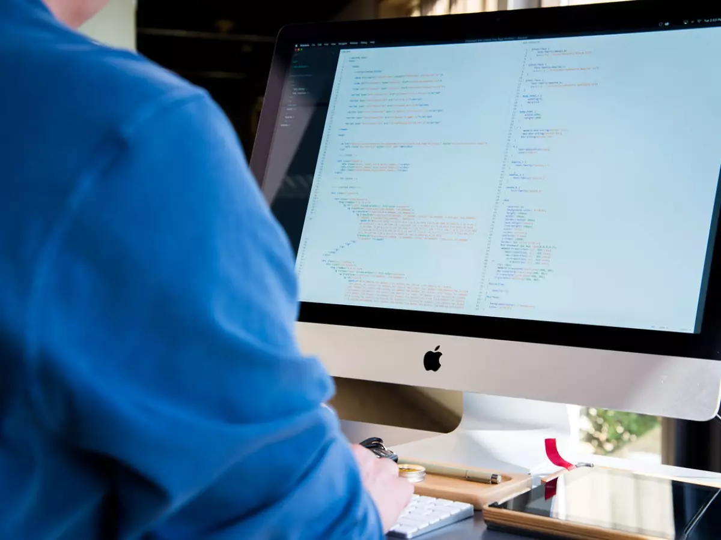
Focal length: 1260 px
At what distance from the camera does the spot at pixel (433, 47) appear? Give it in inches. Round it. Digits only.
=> 58
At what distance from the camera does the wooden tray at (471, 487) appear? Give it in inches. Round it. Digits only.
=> 50
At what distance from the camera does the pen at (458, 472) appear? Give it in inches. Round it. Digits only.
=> 52
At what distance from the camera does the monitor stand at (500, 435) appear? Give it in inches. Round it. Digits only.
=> 59
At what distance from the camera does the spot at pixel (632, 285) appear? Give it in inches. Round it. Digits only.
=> 51
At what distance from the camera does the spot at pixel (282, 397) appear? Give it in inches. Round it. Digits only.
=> 34
